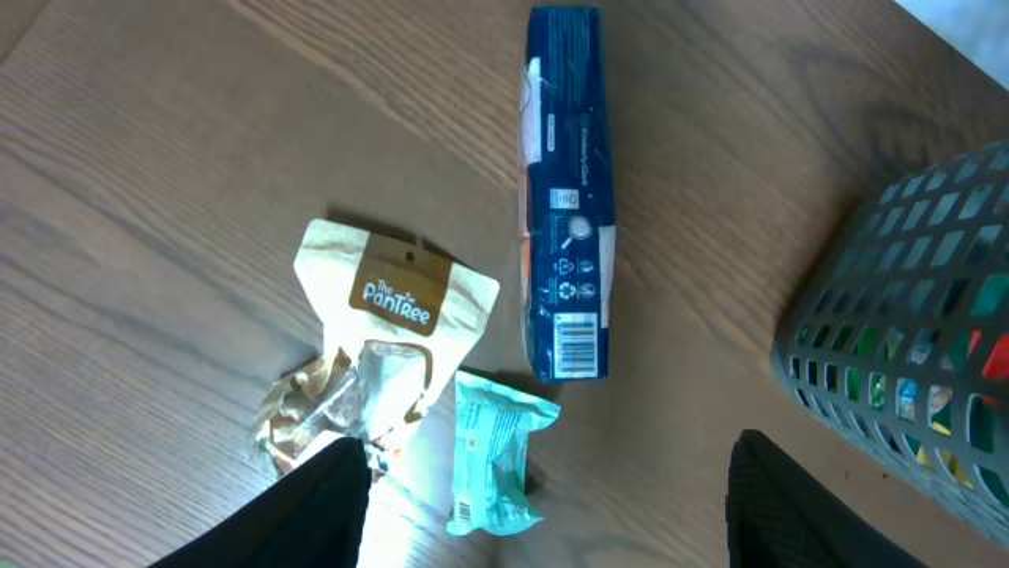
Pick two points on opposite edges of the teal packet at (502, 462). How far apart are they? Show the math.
Actual size ~ 11.3 cm
Endpoints: (498, 535), (508, 387)
Apparent size = sqrt((508 - 498)**2 + (535 - 387)**2) = 148 px
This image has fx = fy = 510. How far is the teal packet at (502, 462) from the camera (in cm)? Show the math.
Depth = focal length * actual size / apparent size = 510 * 11.3 / 148 = 38.9 cm
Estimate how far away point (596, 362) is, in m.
0.363
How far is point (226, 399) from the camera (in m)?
0.405
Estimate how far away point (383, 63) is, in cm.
41.9
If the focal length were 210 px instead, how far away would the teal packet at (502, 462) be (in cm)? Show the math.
Depth = focal length * actual size / apparent size = 210 * 11.3 / 148 = 16.0 cm
